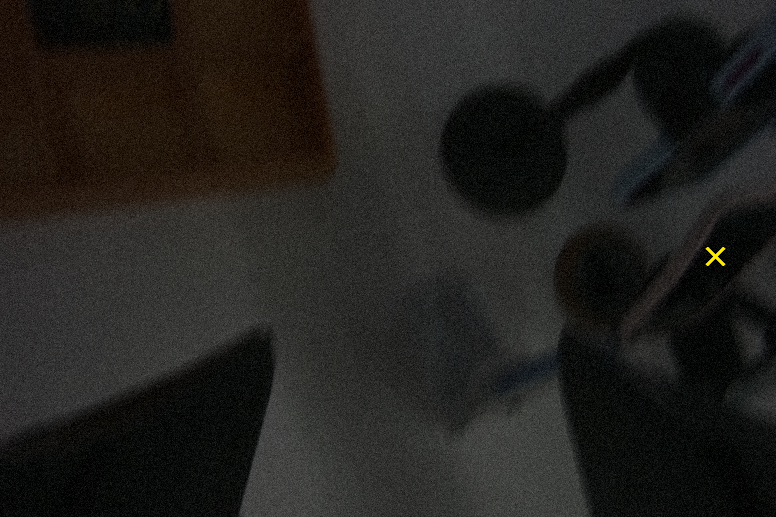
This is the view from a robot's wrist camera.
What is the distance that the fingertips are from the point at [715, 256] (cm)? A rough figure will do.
~25 cm
